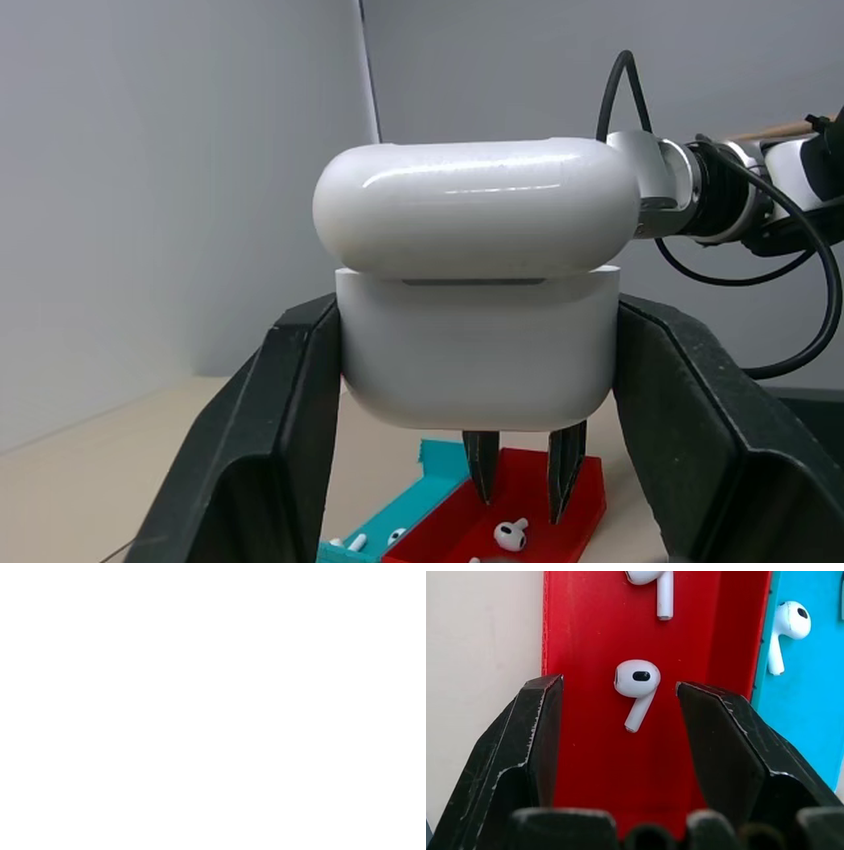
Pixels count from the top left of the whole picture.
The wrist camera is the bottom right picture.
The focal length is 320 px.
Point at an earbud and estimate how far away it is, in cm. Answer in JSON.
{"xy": [635, 687], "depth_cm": 12.3}
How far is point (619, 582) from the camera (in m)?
0.126
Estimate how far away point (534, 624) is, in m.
0.128
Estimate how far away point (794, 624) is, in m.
0.126
